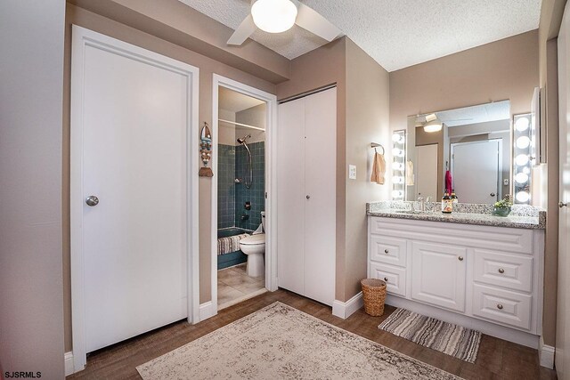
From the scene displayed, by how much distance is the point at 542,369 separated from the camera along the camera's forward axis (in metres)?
1.55

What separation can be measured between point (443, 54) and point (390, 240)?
6.14 ft

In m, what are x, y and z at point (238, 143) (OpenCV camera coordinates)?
(-0.83, -0.82, 4.55)

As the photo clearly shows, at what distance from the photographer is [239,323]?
2.07 metres

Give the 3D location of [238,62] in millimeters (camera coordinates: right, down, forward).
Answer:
(-407, -1108, 2236)

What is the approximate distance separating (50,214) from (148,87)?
1.30 m

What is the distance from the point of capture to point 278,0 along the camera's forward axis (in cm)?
136

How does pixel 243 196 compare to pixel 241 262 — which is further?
pixel 243 196

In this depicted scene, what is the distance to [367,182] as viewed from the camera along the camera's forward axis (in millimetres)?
2523

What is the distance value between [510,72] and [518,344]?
7.05 ft

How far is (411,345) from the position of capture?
1799 millimetres

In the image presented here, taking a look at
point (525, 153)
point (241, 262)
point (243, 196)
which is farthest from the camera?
point (243, 196)

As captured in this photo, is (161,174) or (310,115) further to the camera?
(310,115)

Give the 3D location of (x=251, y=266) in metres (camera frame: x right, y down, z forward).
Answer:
(-0.41, 0.94, 3.15)

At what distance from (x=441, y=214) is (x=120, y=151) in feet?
8.64

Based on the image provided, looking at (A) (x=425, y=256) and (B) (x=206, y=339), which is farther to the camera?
(A) (x=425, y=256)

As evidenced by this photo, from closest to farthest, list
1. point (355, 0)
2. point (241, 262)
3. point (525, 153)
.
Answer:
1. point (355, 0)
2. point (525, 153)
3. point (241, 262)

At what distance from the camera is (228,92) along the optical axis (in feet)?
11.2

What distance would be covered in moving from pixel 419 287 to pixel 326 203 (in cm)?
107

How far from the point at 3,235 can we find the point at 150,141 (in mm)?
1195

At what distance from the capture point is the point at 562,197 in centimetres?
138

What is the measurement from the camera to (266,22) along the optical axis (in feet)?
4.73

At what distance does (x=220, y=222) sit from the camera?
4.35 meters
